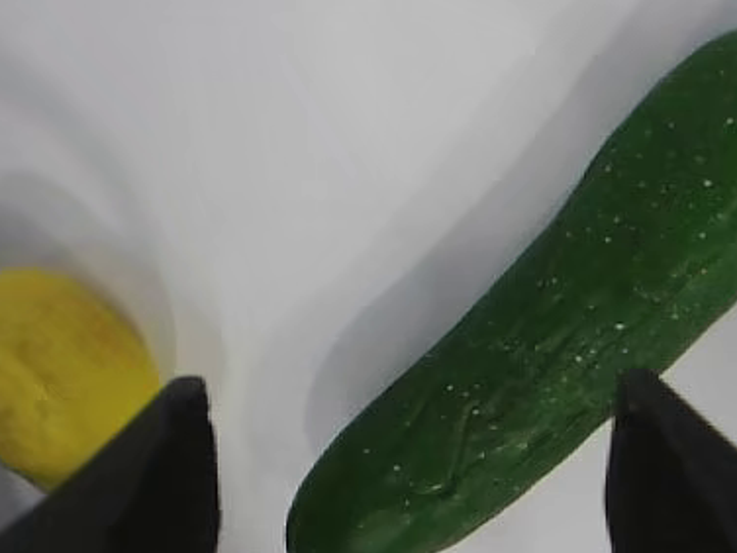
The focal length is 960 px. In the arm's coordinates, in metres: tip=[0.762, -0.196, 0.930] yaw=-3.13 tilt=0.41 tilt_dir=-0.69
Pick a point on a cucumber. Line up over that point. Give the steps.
Cucumber: pixel (606, 297)
Going straight down, the gripper lands at: (541, 279)
Offset right in the picture ≈ 0.015 m
Offset up in the picture ≈ -0.002 m
Picture right, in the arm's axes = (cos(yaw), sin(yaw)) = (cos(-3.13), sin(-3.13)) = (-1.000, -0.012)
Picture up, in the arm's axes = (-sin(yaw), cos(yaw)) = (0.012, -1.000)
Move = offset right * picture right + offset up * picture up = 0.015 * (-1.000, -0.012) + (-0.002) * (0.012, -1.000) = (-0.015, 0.002) m
New position = tip + move = (0.762, -0.196) + (-0.015, 0.002) = (0.747, -0.194) m
Length of the move = sqrt((-0.015)^2 + 0.002^2) = 0.015 m
Lined up before the move (within 0.02 m)? 0.015 < 0.02, so yes
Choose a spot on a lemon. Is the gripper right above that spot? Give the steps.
Lemon: pixel (40, 373)
Going straight down, the gripper lands at: (541, 279)
Offset right in the picture ≈ -0.135 m
Offset up in the picture ≈ -0.033 m
Picture right, in the arm's axes = (cos(yaw), sin(yaw)) = (cos(-3.13), sin(-3.13)) = (-1.000, -0.012)
Picture up, in the arm's axes = (-sin(yaw), cos(yaw)) = (0.012, -1.000)
Move = offset right * picture right + offset up * picture up = -0.135 * (-1.000, -0.012) + (-0.033) * (0.012, -1.000) = (0.135, 0.035) m
New position = tip + move = (0.762, -0.196) + (0.135, 0.035) = (0.897, -0.161) m
Length of the move = sqrt(0.135^2 + 0.035^2) = 0.139 m
Lined up (within 0.02 m)? 0.139 >= 0.02, so no
